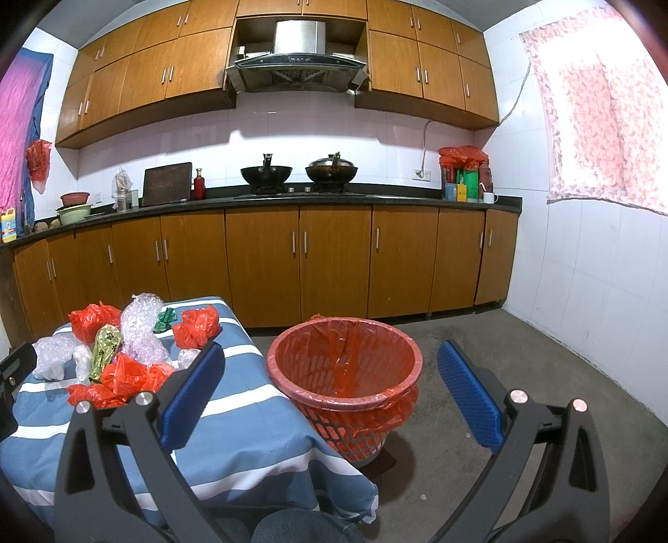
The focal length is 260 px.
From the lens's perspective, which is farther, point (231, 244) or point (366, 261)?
point (366, 261)

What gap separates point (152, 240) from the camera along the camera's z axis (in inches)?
44.80

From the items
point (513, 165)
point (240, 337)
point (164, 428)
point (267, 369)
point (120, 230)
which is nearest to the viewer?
point (164, 428)

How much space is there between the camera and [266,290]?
1.33 m

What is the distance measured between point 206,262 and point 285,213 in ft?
1.61

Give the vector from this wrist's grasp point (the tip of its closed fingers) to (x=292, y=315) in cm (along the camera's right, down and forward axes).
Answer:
(-22.6, 19.9, 126.9)

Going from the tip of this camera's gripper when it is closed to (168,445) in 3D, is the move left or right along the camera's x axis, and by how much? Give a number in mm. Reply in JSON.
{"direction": "left", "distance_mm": 54}

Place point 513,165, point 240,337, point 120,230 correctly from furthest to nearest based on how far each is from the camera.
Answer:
point 513,165 > point 120,230 > point 240,337

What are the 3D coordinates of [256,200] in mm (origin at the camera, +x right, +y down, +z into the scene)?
(-373, -352, 1185)

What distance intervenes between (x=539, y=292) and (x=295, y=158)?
6.381ft

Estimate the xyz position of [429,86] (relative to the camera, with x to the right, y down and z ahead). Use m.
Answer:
(0.667, -1.277, 1.328)

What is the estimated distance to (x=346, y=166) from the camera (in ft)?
4.56

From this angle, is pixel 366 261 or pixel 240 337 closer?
pixel 240 337

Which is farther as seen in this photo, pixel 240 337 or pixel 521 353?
pixel 521 353

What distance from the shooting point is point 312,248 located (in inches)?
51.66

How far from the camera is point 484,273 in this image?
1527 mm

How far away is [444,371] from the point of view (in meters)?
0.11

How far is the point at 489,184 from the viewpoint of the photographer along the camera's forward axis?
5.413 feet

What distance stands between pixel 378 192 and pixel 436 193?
51.5 centimetres

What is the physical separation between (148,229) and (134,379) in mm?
1206

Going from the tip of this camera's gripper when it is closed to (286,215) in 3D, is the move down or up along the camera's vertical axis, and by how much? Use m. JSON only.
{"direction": "up", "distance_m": 0.319}

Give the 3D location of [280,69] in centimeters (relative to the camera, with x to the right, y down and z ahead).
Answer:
(-31.9, -124.4, 118.9)

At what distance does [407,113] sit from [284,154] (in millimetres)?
1015

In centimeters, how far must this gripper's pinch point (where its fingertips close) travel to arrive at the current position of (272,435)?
21.9

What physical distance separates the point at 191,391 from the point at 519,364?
1.46m

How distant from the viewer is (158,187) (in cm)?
149.0

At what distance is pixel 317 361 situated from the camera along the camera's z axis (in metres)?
0.56
